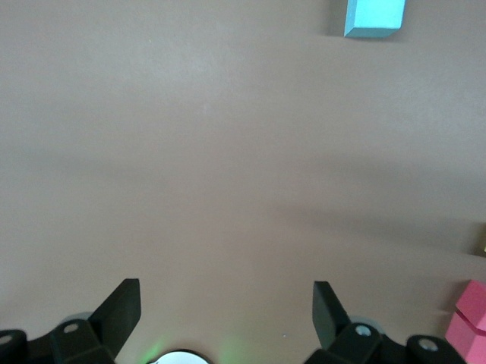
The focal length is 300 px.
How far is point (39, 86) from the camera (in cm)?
51.6
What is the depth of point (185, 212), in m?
0.552
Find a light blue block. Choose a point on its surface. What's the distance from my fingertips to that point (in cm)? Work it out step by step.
Where the fingertips would meet: pixel (226, 296), depth ≈ 16.4 cm
Light blue block: pixel (370, 18), depth ≈ 38.6 cm
Forward = object depth − fingertip depth = 38.6 − 16.4 = 22.2 cm
Right of the fingertips ≈ 17.6 cm
Down from the fingertips ≈ -28.4 cm
Total distance = √(forward² + right² + down²) = √(22.2² + 17.6² + (-28.4)²) = 40.1 cm
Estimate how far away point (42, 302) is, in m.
0.637
